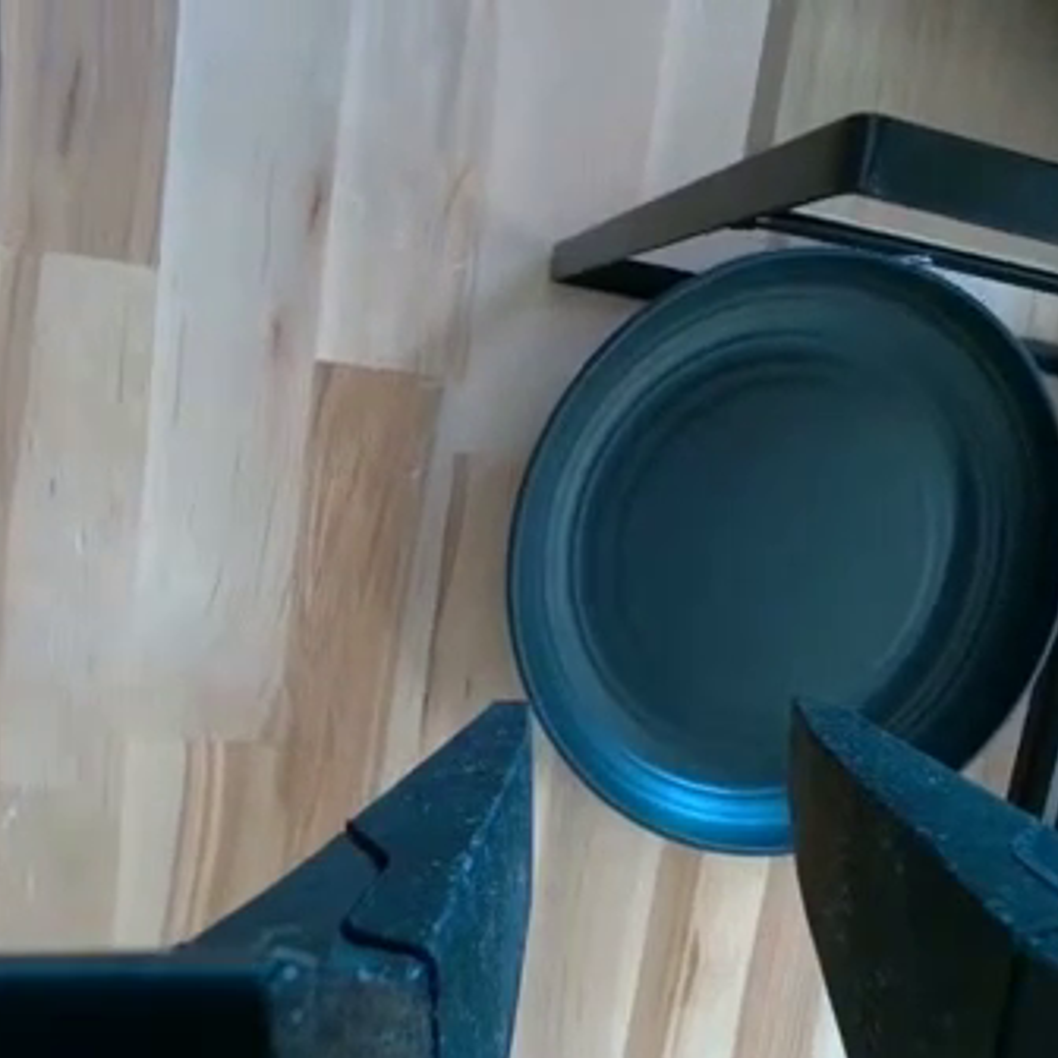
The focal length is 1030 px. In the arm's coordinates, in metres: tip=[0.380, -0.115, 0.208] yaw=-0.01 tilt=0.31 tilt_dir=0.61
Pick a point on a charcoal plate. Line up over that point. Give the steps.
Charcoal plate: at (791, 584)
Going straight down, the gripper lands at: (429, 507)
Gap right in the image: about 0.123 m
Gap up in the image: about -0.030 m
Image right, in the arm's axes = (cos(yaw), sin(yaw)) = (cos(-0.01), sin(-0.01)) = (1.000, -0.010)
Image up, in the arm's axes = (-sin(yaw), cos(yaw)) = (0.010, 1.000)
Move = gap right * image right + gap up * image up = 0.123 * (1.000, -0.010) + (-0.030) * (0.010, 1.000) = (0.123, -0.031) m
Target = tip + move = (0.380, -0.115) + (0.123, -0.031) = (0.503, -0.146) m
Distance to move = sqrt(0.123^2 + (-0.031)^2) = 0.127 m
Lined up before the move (within 0.02 m)? 0.127 >= 0.02, so no
